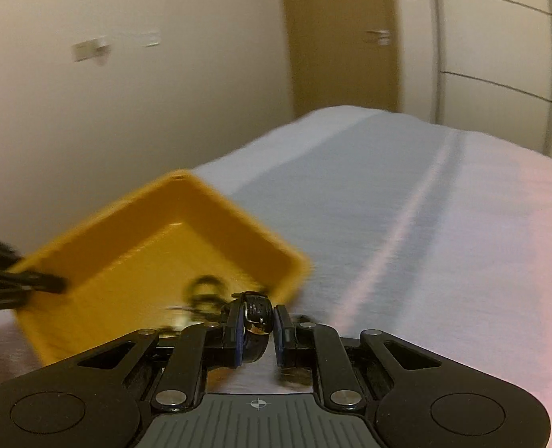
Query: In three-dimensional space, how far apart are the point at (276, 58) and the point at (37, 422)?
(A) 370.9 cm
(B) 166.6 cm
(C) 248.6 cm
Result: (C)
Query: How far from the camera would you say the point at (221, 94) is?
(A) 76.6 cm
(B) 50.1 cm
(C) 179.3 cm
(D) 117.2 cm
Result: (C)
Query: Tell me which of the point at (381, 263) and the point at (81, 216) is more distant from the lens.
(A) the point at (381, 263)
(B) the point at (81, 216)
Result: (B)
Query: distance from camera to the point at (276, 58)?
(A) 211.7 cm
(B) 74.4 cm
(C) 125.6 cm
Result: (A)
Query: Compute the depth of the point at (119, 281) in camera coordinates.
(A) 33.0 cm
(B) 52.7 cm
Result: (A)
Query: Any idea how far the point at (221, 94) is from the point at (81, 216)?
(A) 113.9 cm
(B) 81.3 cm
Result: (A)
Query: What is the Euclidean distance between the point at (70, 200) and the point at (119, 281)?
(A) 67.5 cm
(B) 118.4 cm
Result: (B)
